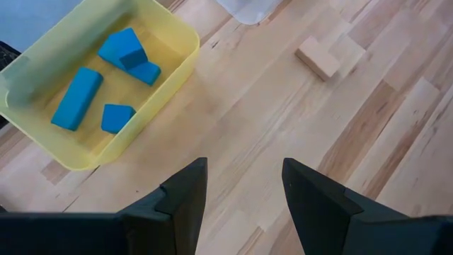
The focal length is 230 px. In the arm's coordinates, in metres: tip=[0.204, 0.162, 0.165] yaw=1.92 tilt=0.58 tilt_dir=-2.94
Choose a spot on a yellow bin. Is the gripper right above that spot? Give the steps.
Yellow bin: pixel (35, 78)
Where the gripper would land: (223, 177)
Offset right in the image: about -0.209 m
Offset up in the image: about 0.103 m
Image right, in the arm's axes = (cos(yaw), sin(yaw)) = (cos(1.92), sin(1.92)) = (-0.342, 0.940)
Image up, in the arm's axes = (-sin(yaw), cos(yaw)) = (-0.940, -0.342)
Move = offset right * image right + offset up * image up = -0.209 * (-0.342, 0.940) + 0.103 * (-0.940, -0.342) = (-0.025, -0.232) m
Target = tip + move = (0.204, 0.162) + (-0.025, -0.232) = (0.179, -0.070) m
Length of the move = sqrt((-0.025)^2 + (-0.232)^2) = 0.233 m
Lined up (within 0.02 m)? 0.233 >= 0.02, so no
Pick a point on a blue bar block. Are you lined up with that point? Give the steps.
Blue bar block: pixel (87, 81)
Where the gripper would land: (223, 177)
Offset right in the image: about -0.164 m
Offset up in the image: about 0.110 m
Image right, in the arm's axes = (cos(yaw), sin(yaw)) = (cos(1.92), sin(1.92)) = (-0.342, 0.940)
Image up, in the arm's axes = (-sin(yaw), cos(yaw)) = (-0.940, -0.342)
Move = offset right * image right + offset up * image up = -0.164 * (-0.342, 0.940) + 0.110 * (-0.940, -0.342) = (-0.047, -0.192) m
Target = tip + move = (0.204, 0.162) + (-0.047, -0.192) = (0.157, -0.030) m
Length of the move = sqrt((-0.047)^2 + (-0.192)^2) = 0.198 m
Lined up (within 0.02 m)? 0.198 >= 0.02, so no
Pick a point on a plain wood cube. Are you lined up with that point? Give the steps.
Plain wood cube: pixel (312, 53)
Where the gripper would land: (223, 177)
Offset right in the image: about 0.121 m
Offset up in the image: about 0.167 m
Image right, in the arm's axes = (cos(yaw), sin(yaw)) = (cos(1.92), sin(1.92)) = (-0.342, 0.940)
Image up, in the arm's axes = (-sin(yaw), cos(yaw)) = (-0.940, -0.342)
Move = offset right * image right + offset up * image up = 0.121 * (-0.342, 0.940) + 0.167 * (-0.940, -0.342) = (-0.198, 0.057) m
Target = tip + move = (0.204, 0.162) + (-0.198, 0.057) = (0.006, 0.219) m
Length of the move = sqrt((-0.198)^2 + 0.057^2) = 0.206 m
Lined up (within 0.02 m)? 0.206 >= 0.02, so no
